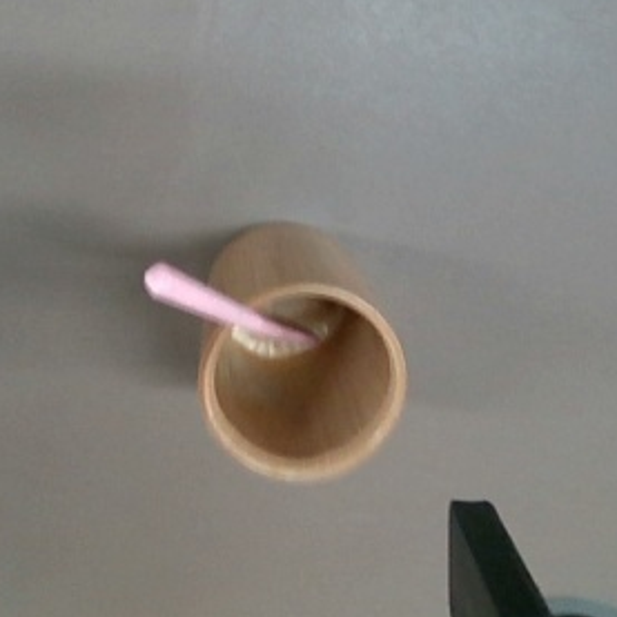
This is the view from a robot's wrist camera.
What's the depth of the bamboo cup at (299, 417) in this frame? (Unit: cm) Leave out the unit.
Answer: 39.2
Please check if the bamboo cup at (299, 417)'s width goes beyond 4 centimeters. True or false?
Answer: true
